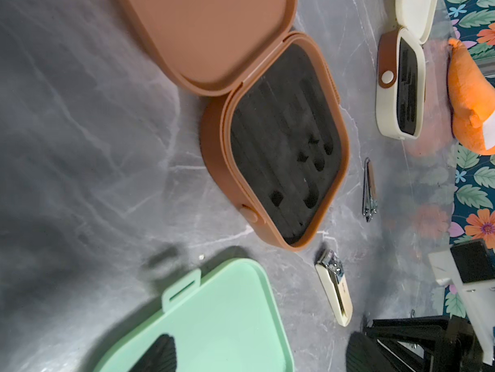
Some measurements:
Q: Up or down, and how much, to bring the fingers in line with the brown case located at (207, 1) in the wrist camera picture?
A: Up: 10.4 cm
Q: Whether the brown case located at (207, 1) is to the gripper's right. (yes/no)
A: No
Q: How much farther forward along the approach axis is the brown case located at (207, 1) than the fingertips?
A: About 8.0 cm
